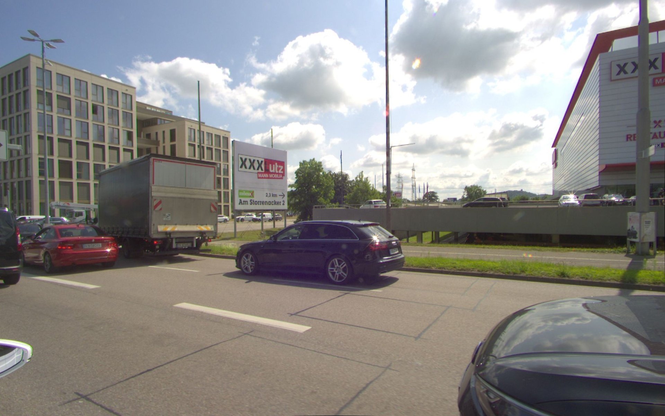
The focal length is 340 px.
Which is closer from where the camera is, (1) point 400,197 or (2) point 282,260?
(2) point 282,260

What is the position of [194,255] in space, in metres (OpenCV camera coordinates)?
(-6.09, 1.73, 14.98)

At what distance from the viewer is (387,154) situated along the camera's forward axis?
1544 centimetres

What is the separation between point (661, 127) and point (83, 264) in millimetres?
74699

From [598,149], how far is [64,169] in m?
91.0

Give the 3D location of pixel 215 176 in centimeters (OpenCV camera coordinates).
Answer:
(-474, -148, 1371)

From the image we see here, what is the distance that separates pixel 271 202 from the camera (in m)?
24.2

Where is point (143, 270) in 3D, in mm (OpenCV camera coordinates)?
(-5857, 1661, 10537)

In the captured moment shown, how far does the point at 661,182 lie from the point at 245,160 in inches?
2577

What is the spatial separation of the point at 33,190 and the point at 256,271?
65.5 metres

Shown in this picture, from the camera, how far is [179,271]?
10.1m

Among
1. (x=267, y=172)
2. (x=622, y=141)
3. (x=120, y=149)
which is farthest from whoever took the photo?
(x=120, y=149)

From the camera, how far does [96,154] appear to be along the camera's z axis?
6332cm

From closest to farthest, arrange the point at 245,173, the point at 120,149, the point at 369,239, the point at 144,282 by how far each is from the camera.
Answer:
1. the point at 369,239
2. the point at 144,282
3. the point at 245,173
4. the point at 120,149

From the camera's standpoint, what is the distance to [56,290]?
742 centimetres

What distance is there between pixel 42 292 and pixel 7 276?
186cm

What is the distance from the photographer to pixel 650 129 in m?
10.3

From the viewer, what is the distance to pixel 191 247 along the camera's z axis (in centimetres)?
1342

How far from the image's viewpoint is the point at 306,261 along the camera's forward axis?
8.17 meters

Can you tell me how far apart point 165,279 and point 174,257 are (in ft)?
19.6

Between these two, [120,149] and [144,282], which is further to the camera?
[120,149]

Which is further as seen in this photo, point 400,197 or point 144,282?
point 400,197

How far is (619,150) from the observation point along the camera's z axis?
55978mm
